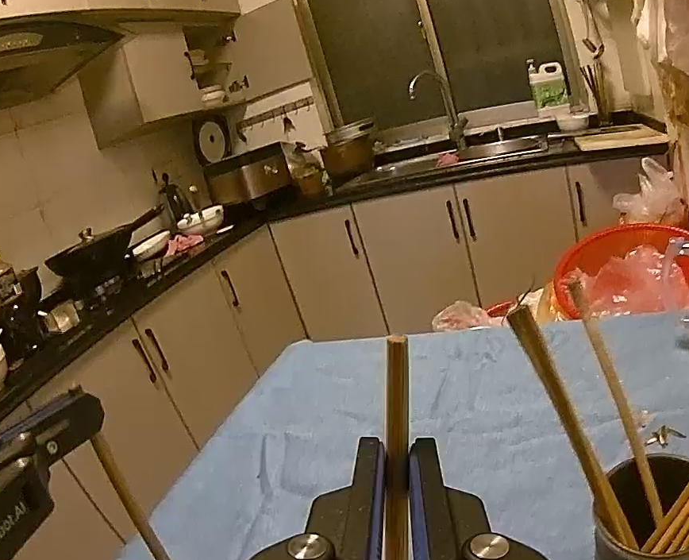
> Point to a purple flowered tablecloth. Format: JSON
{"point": null}
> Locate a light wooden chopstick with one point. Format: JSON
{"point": [397, 525]}
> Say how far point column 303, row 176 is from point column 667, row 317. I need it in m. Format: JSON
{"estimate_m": 1.49}
